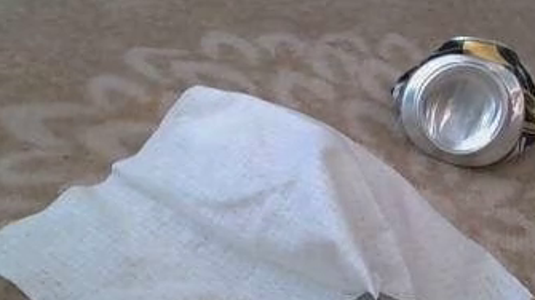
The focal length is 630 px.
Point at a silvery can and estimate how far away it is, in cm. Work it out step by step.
Location: (468, 102)
Opposite edges: (418, 147), (524, 66)
Size in pixels = sqrt((524 - 418)^2 + (147 - 66)^2) = 133 px
Actual size: about 7.8 cm
Depth = focal length * actual size / size in pixels = 630 * 7.8 / 133 = 36.9 cm
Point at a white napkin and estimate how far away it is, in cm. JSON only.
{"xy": [240, 222], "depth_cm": 25.9}
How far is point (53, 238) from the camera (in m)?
0.256
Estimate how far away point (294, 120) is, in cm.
28.5
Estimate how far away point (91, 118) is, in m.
0.338
